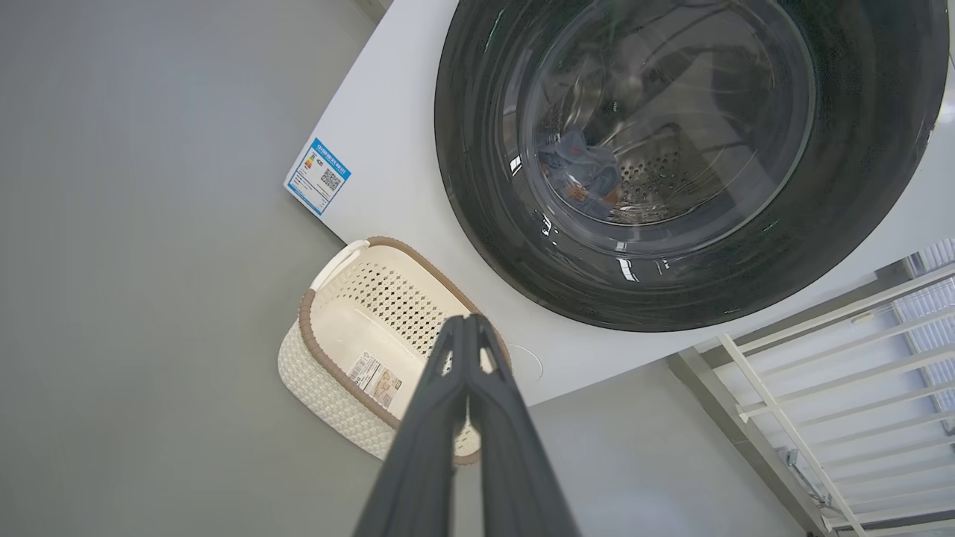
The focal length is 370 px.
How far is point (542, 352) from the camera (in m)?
0.597
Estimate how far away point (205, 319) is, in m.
0.422
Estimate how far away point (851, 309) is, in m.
1.239
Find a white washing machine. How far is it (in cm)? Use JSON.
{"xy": [661, 165], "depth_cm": 44.2}
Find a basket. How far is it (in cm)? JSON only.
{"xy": [379, 300], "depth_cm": 56.8}
